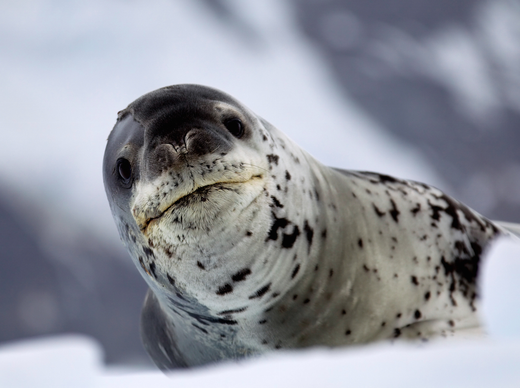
| estimated depth of the leopard seal | 128 cm |
